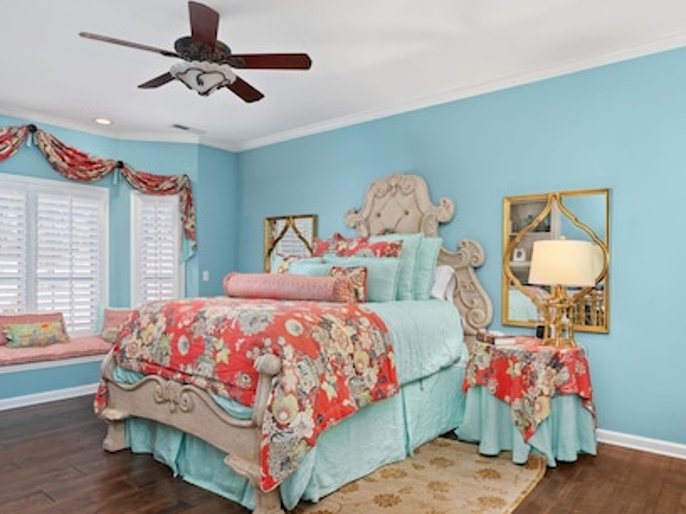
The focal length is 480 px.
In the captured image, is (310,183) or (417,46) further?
(310,183)

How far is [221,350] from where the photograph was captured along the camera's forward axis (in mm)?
2434

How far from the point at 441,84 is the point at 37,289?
4.21 metres

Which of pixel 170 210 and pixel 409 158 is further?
pixel 170 210

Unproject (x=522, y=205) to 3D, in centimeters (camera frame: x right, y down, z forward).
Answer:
(137, -38, 365)

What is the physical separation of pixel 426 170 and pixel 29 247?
3834 mm

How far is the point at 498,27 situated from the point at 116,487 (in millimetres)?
3488

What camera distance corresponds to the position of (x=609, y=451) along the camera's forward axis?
308cm

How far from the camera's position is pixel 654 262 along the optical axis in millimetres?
3094

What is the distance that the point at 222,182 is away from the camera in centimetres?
581

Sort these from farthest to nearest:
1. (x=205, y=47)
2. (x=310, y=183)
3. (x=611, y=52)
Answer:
1. (x=310, y=183)
2. (x=611, y=52)
3. (x=205, y=47)

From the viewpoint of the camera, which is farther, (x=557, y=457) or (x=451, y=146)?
(x=451, y=146)

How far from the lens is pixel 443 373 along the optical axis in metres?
3.40

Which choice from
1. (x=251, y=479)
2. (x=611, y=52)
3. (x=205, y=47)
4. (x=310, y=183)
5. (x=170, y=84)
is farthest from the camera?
(x=310, y=183)

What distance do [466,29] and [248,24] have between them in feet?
4.45

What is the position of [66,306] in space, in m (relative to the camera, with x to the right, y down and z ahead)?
(-2.80, 0.51, 4.92)

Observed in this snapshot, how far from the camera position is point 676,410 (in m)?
2.97

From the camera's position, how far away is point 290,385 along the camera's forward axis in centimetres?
216

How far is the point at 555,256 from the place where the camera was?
2.93m

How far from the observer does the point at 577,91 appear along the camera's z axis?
3.44 metres

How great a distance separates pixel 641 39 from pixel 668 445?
261 cm

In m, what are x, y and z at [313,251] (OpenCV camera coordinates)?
(-0.29, -0.05, 4.81)

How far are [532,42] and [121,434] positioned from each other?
3.74 metres
